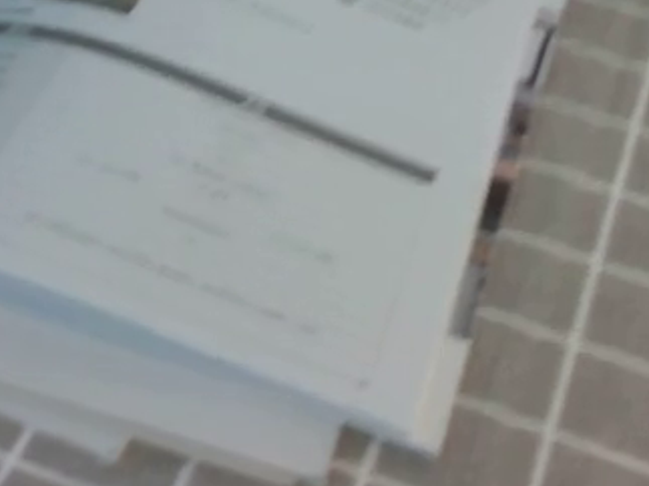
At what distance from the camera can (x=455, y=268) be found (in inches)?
16.15

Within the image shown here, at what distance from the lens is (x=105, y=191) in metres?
0.404

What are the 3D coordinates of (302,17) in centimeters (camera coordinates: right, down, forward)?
(-0.9, -8.7, 47.1)

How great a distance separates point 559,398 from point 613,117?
0.136 meters

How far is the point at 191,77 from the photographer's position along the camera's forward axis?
1.445 ft

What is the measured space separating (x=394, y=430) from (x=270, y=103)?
0.134m

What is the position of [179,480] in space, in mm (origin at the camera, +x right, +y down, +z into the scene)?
(-42, 70, 354)

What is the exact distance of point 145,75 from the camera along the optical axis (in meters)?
0.437

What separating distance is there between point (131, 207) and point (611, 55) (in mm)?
215

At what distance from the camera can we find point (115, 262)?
38.7 cm

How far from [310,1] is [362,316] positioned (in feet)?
0.487

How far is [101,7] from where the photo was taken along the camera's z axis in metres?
0.455

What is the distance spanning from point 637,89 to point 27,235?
0.815 ft

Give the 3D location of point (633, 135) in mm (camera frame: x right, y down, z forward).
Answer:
(118, -41, 472)

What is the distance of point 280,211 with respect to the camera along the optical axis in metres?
0.410

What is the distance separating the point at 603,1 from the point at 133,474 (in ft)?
0.965

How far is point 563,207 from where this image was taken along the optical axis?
0.443 m

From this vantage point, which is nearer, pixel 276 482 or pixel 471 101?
pixel 276 482

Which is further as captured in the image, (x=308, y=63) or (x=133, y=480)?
(x=308, y=63)

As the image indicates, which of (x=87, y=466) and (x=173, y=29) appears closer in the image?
(x=87, y=466)

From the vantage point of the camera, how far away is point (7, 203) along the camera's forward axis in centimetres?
39.4
